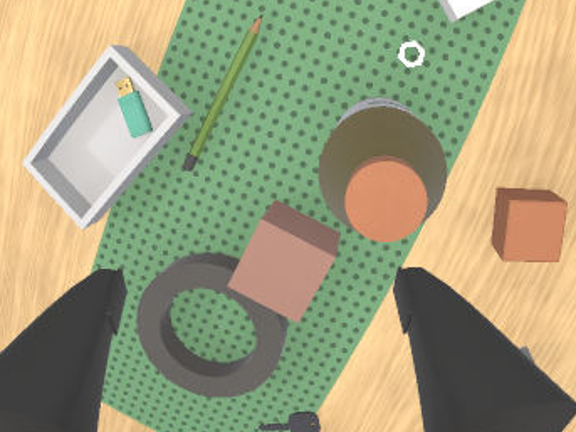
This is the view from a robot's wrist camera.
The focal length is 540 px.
For my depth test, please say which of the plug at column 133, row 108 and the bottle at column 382, row 182 is the farther object.
Answer: plug
What is the distance between the camera and the pencil at column 222, row 94? Report lengths in mm. Number only.
Answer: 362
If I'm looking through this camera, how far away is the block at column 528, row 226? Report lengths in mm. Number only.
Answer: 321
How far does the plug at column 133, row 108 sit from the spot at column 358, row 402? Report lengths in mm. Number only.
Answer: 289
